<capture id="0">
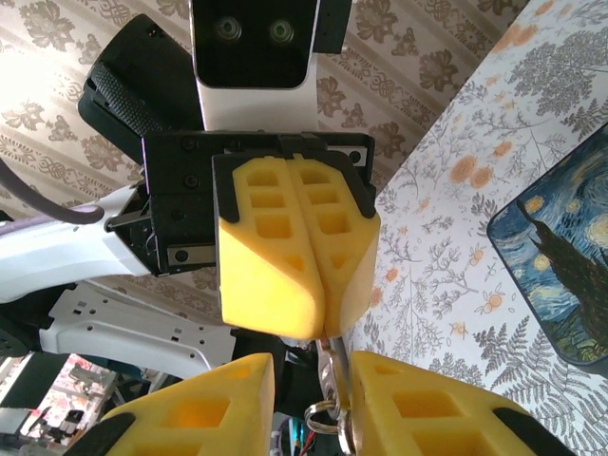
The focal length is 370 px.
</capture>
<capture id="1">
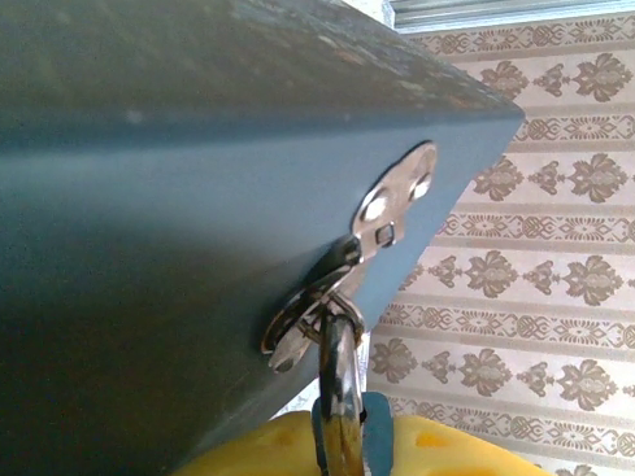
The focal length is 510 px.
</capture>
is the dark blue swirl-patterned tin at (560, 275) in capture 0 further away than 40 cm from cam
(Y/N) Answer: N
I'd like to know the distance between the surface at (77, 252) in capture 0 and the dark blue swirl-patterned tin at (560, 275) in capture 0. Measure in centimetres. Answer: I'd say 33.7 cm.
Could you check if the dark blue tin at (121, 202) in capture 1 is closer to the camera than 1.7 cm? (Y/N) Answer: N
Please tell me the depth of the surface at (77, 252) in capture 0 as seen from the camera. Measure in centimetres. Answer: The depth is 28.7 cm.
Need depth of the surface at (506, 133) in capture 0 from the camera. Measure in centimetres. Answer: Approximately 42.9 cm.
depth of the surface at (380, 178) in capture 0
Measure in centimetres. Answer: It's 70.5 cm away.
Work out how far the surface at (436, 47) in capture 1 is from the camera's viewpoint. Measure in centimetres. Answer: The depth is 78.3 cm.
